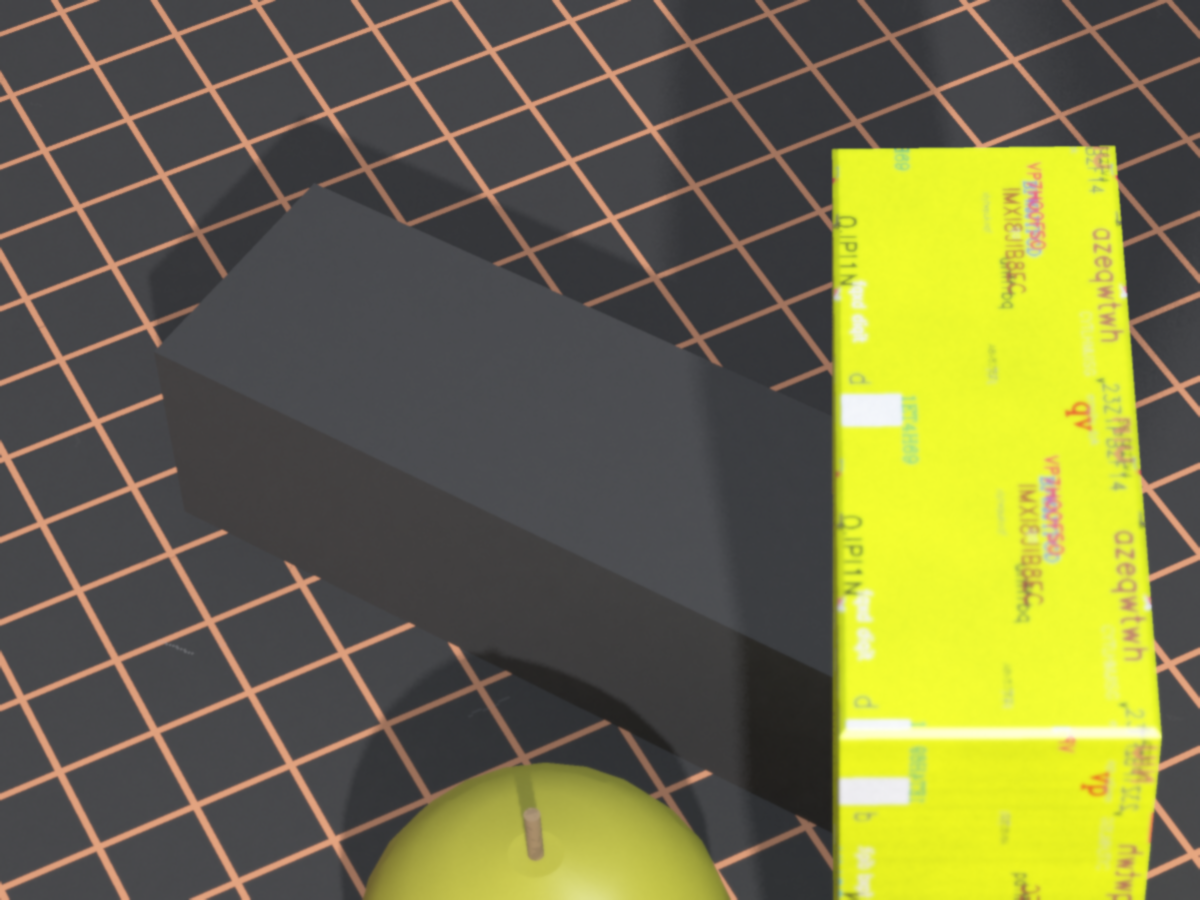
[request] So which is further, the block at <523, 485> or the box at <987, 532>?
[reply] Looks like the block.
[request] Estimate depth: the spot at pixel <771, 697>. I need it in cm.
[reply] Somewhere near 64.6 cm.
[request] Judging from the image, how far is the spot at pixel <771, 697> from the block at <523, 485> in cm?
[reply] Roughly 5.5 cm.
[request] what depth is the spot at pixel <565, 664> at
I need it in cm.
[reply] Looks like 67.6 cm.
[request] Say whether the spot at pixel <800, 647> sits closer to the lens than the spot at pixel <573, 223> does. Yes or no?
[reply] yes
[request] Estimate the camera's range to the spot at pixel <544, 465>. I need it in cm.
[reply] 66.3 cm.
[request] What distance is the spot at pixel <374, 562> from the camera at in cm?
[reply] Estimated at 69.0 cm.
